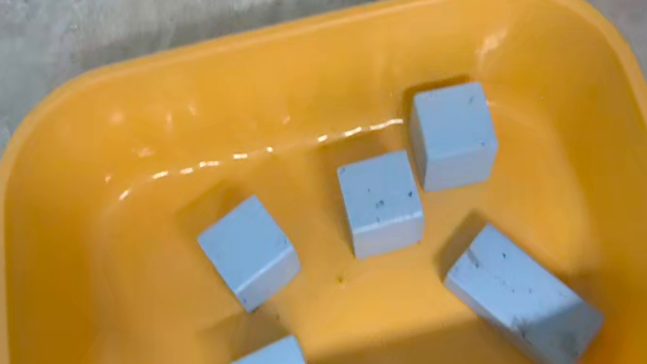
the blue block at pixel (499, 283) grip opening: 30 mm
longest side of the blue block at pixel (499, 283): 61 mm
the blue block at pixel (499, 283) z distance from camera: 270 mm
